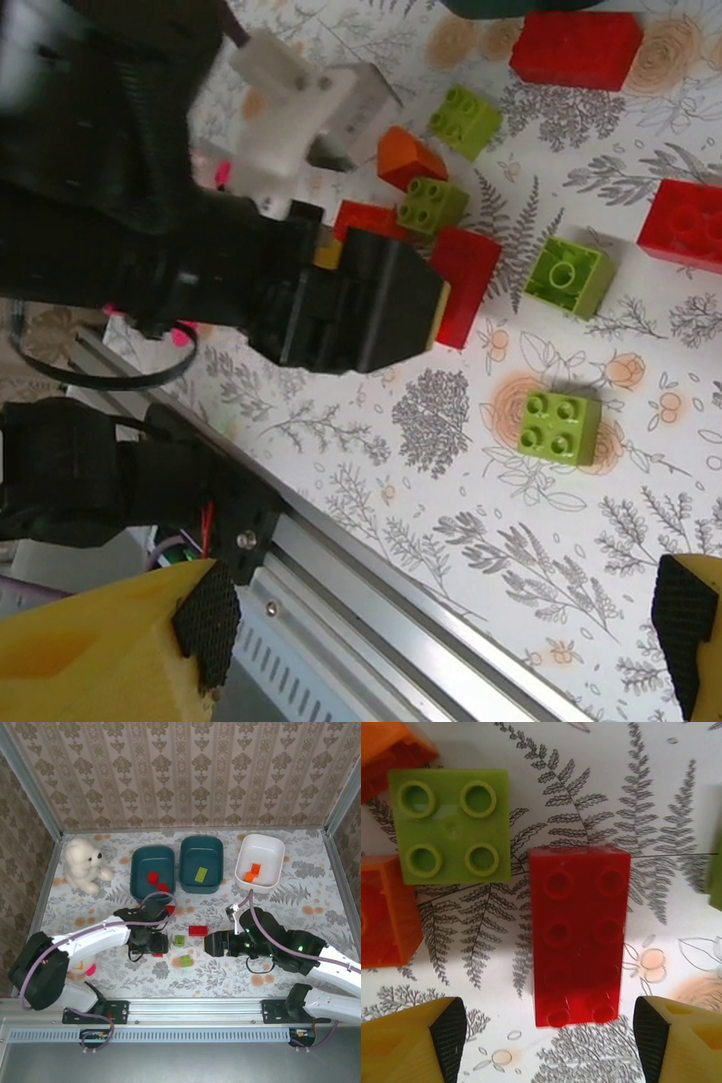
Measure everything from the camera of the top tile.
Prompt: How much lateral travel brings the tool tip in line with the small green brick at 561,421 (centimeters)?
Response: 5.7 centimetres right

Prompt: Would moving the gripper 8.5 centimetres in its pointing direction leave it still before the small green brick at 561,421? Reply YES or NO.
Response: YES

